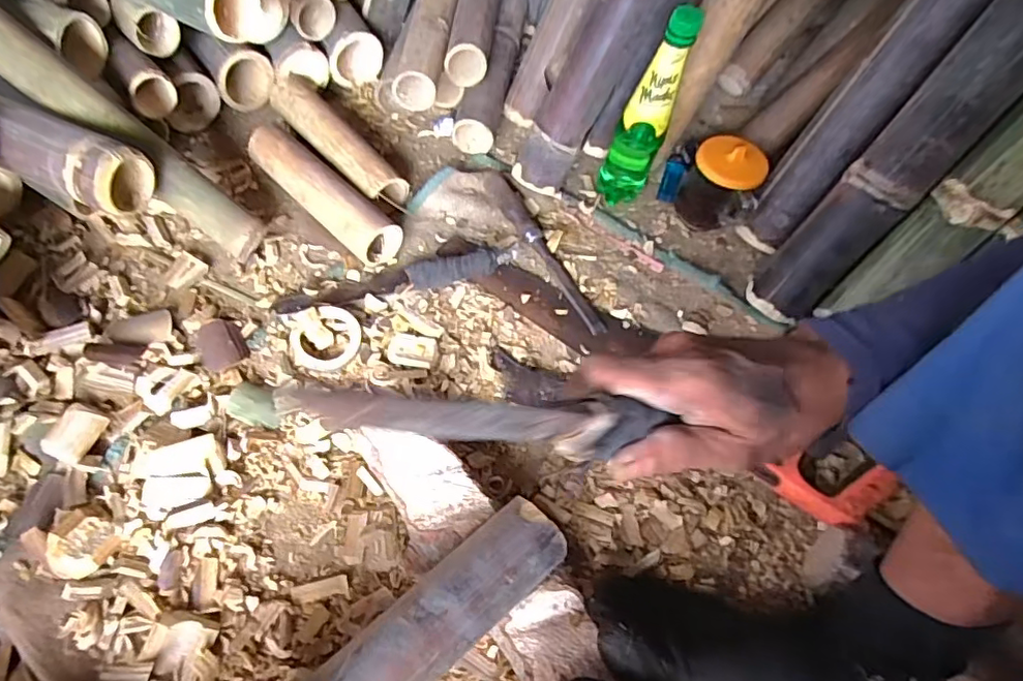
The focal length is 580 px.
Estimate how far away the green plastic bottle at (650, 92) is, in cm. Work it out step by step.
Edge pixels: (692, 4), (611, 205)
Actual size ≈ 24.2 cm
Apparent size = √((692 - 611)² + (205 - 4)²) = 217 px
Depth = focal length · actual size / apparent size = 580 · 24.2 / 217 = 64.7 cm
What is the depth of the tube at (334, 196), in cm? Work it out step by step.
Edge pixels: (253, 130), (395, 258)
Actual size ≈ 22.6 cm
Apparent size = √((395 - 253)² + (258 - 130)²) = 191 px
Depth = focal length · actual size / apparent size = 580 · 22.6 / 191 = 68.6 cm
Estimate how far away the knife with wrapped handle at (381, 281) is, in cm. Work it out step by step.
Edge pixels: (277, 300), (511, 259)
Actual size ≈ 26.3 cm
Apparent size = √((511 - 277)² + (300 - 259)²) = 238 px
Depth = focal length · actual size / apparent size = 580 · 26.3 / 238 = 64.1 cm
